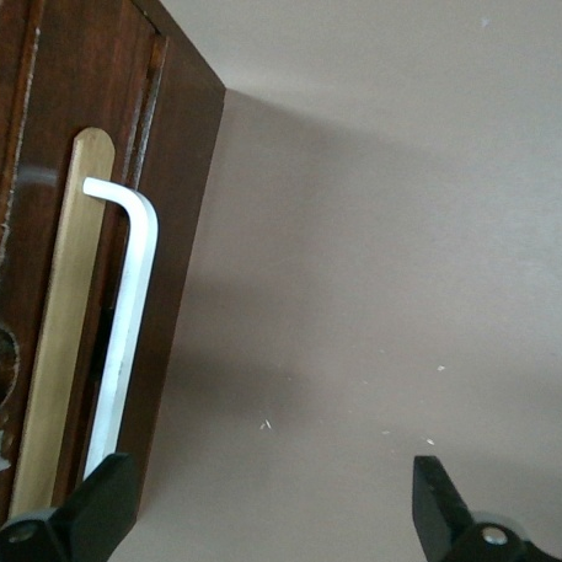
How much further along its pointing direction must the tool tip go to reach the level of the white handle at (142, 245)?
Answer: 4.6 cm.
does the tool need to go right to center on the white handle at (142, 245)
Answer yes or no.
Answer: No.
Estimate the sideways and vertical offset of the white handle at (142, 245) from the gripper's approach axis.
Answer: Left: 5.8 cm and up: 8.2 cm.
